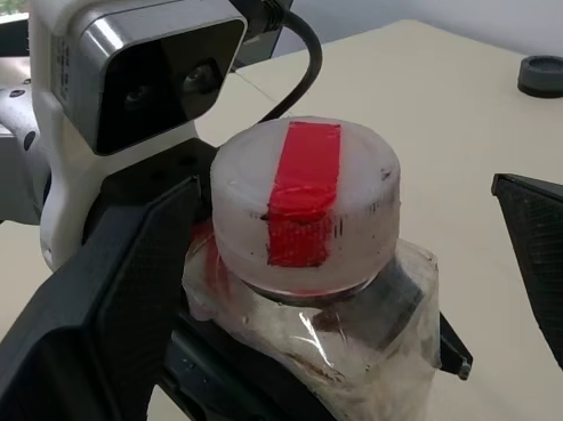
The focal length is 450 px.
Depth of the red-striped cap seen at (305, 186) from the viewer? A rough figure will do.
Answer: Roughly 3 in.
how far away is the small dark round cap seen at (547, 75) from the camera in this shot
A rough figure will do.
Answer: Roughly 22 in.
